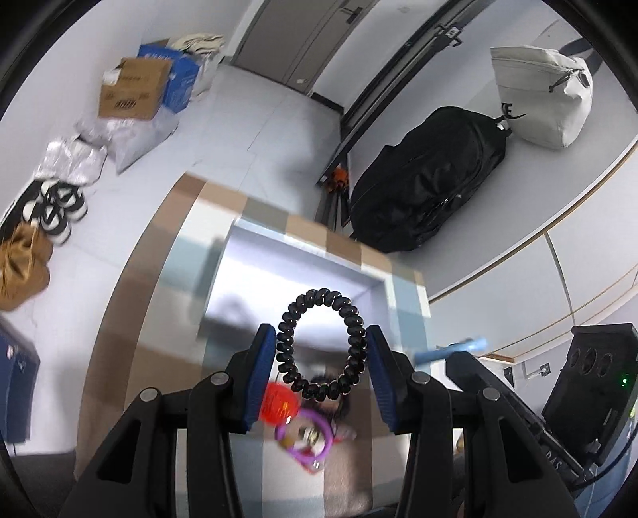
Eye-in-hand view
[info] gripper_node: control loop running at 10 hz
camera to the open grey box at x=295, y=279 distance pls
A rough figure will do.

280 mm

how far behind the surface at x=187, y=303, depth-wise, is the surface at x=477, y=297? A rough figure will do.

318 mm

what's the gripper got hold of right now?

it's holding a black beaded ring that looks like a coil hair tie or bracelet between its blue-tipped fingers.

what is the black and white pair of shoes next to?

they're next to a pair of brown shoes on the left side.

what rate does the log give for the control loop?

10 hz

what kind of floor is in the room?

the floor is white and shiny and looks tiled.

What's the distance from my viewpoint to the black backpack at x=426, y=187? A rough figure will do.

464 mm

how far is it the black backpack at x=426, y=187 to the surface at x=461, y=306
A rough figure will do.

332 mm

